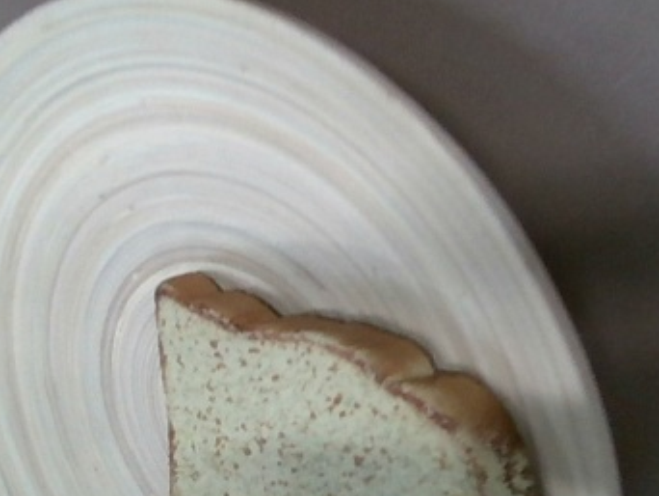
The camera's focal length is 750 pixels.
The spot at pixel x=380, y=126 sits 19 cm from the camera.
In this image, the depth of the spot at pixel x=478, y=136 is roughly 22 cm.
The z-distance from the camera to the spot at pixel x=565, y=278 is 21 cm.
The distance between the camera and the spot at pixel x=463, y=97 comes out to 22 cm.
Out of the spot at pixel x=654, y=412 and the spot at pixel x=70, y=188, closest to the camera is the spot at pixel x=654, y=412.
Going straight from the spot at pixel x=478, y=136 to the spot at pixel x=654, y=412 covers 9 cm.
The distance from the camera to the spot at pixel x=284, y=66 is 20 cm.
